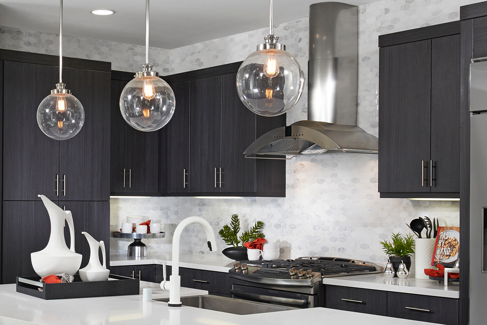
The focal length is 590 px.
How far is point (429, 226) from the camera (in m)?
3.717
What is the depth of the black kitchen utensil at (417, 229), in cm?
374.8
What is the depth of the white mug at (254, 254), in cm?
470.3
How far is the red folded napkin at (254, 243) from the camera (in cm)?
476.2
